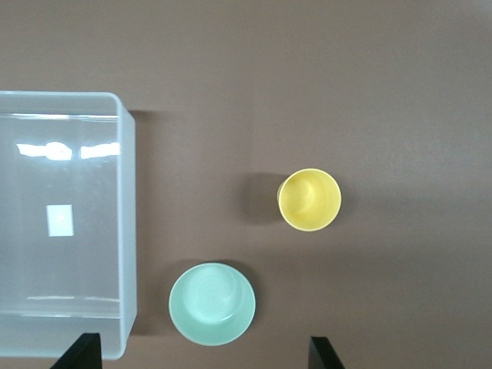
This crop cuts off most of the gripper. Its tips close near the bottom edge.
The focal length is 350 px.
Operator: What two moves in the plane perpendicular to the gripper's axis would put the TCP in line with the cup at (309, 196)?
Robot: 12.7 cm right, 6.9 cm up
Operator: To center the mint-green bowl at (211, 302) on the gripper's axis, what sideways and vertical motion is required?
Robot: 1.5 cm left, 9.2 cm down
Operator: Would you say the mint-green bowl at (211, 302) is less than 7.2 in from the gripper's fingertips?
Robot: No
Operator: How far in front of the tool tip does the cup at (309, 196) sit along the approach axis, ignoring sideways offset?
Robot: 35.3 cm
